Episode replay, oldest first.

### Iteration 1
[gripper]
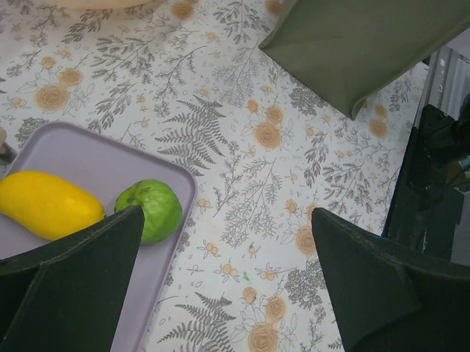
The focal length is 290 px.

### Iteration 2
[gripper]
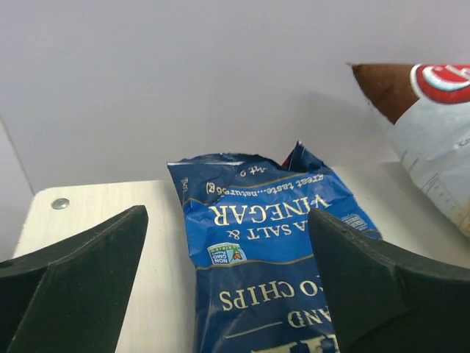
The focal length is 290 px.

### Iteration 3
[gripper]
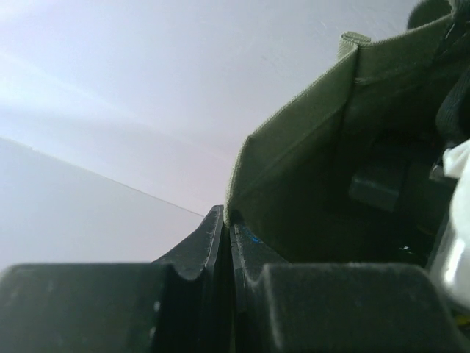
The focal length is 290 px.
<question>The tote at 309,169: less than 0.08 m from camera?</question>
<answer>No.</answer>
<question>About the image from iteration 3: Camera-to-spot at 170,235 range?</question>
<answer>0.745 m.</answer>
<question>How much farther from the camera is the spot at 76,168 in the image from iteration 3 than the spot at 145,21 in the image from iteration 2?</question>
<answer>0.470 m.</answer>
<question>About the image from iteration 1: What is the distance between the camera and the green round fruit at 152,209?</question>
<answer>0.304 m.</answer>
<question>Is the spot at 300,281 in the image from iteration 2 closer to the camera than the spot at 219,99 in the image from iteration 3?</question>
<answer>Yes.</answer>
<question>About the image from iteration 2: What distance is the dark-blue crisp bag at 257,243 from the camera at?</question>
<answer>0.181 m.</answer>
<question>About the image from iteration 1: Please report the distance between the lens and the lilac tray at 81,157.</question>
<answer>0.371 m.</answer>
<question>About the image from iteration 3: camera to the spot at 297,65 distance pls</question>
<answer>0.461 m.</answer>
